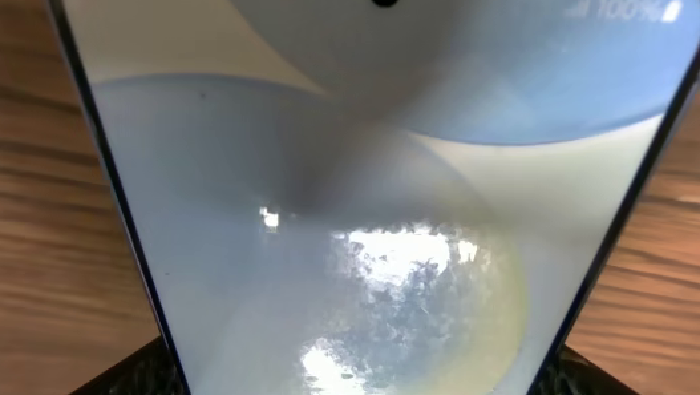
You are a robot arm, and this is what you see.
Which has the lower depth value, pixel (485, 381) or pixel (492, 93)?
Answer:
pixel (492, 93)
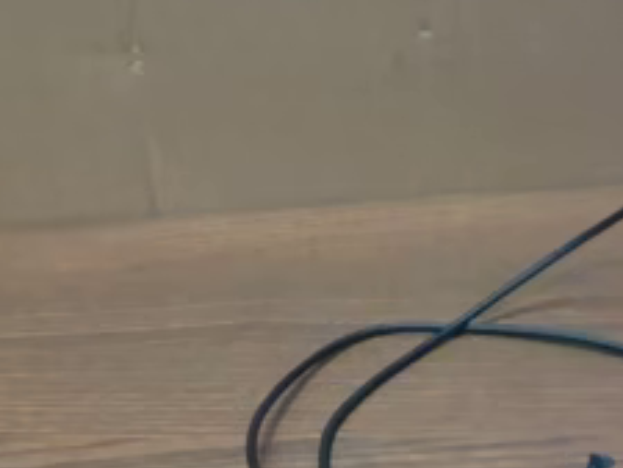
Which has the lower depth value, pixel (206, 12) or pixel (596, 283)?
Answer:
pixel (596, 283)
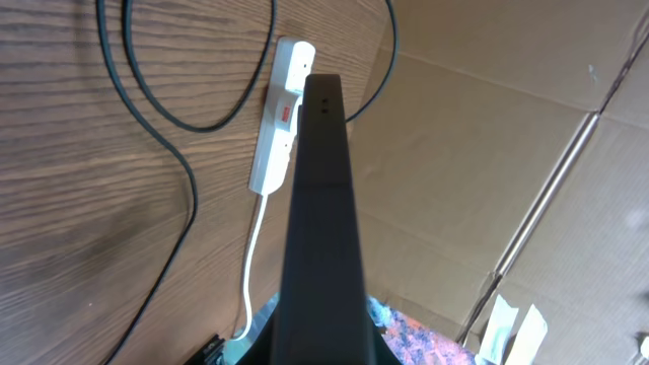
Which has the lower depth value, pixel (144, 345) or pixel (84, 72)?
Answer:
pixel (84, 72)
